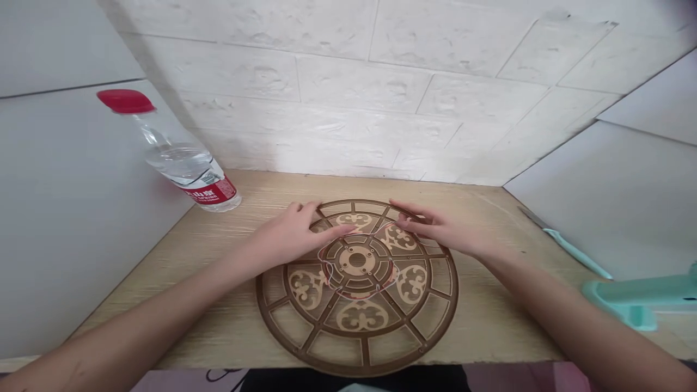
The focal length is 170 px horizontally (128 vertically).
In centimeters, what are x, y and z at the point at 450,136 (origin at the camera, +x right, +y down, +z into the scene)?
(20.2, -16.2, 35.3)

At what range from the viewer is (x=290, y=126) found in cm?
32.7

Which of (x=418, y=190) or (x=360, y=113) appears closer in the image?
(x=360, y=113)

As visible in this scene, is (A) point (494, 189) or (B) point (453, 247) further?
(A) point (494, 189)

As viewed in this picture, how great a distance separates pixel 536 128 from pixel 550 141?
0.063 metres

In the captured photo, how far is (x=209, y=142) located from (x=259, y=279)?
1.215 feet

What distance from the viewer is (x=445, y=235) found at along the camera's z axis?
22.2 centimetres

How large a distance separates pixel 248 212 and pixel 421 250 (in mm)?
305

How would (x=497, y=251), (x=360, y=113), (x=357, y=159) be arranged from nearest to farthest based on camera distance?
1. (x=497, y=251)
2. (x=360, y=113)
3. (x=357, y=159)

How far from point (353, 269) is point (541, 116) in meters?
0.486

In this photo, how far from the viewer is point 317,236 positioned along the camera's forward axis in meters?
0.215

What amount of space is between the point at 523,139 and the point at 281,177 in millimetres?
544

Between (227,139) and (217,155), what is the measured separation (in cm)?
7.0

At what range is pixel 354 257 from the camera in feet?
0.795

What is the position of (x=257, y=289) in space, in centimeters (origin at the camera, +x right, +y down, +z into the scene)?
(-11.7, 15.3, 21.3)

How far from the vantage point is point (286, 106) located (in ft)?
0.967

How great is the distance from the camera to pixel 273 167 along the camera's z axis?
423 millimetres

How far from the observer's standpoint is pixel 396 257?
24.2cm

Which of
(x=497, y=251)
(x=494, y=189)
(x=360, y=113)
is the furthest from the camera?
(x=494, y=189)

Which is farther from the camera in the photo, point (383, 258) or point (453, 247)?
point (383, 258)

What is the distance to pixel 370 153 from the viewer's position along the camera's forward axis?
0.385 meters

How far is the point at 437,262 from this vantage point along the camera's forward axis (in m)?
0.277

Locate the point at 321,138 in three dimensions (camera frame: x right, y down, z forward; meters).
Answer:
(-0.063, -0.155, 0.350)
